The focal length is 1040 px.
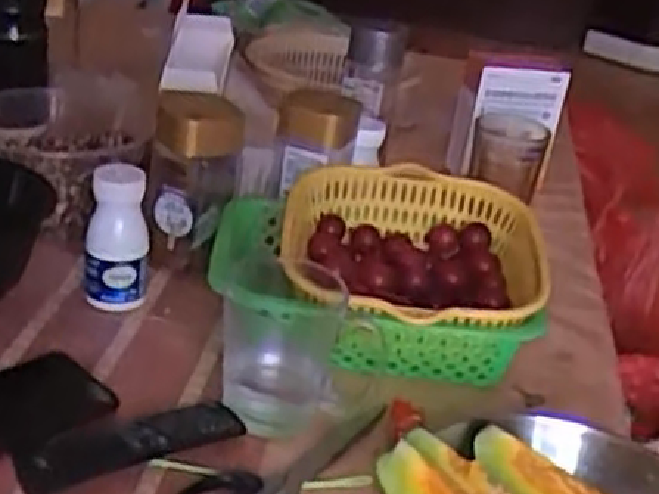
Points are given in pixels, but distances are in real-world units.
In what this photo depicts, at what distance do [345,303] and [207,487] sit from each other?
15.6 centimetres

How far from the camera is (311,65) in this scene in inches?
51.60

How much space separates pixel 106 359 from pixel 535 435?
304 millimetres

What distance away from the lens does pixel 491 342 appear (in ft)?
2.445

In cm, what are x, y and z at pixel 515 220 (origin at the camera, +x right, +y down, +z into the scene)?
(15.0, -2.2, 85.4)

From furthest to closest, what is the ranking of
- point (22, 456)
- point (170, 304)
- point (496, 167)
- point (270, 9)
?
point (270, 9) → point (496, 167) → point (170, 304) → point (22, 456)

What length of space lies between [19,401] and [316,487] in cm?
19.7

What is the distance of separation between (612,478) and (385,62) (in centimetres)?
45.6

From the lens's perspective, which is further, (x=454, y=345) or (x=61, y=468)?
(x=454, y=345)

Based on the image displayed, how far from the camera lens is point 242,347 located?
2.282ft

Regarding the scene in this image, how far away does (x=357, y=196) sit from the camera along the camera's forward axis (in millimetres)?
874

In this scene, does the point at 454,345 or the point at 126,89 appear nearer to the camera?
the point at 454,345

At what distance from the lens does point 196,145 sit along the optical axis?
2.701 feet

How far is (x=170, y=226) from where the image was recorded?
0.849 metres

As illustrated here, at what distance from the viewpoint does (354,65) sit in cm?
102.5

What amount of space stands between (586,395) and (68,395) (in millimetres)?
398

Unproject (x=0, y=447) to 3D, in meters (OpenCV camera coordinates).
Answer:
(-0.201, 0.123, 0.629)

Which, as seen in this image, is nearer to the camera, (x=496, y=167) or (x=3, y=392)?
(x=3, y=392)

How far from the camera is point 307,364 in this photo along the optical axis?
710mm

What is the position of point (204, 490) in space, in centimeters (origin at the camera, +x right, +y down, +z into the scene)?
(-7.6, 14.8, 63.2)

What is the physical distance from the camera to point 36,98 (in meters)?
0.989

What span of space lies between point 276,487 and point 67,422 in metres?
0.138

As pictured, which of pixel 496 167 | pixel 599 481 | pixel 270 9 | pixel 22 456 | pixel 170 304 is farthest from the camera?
pixel 270 9
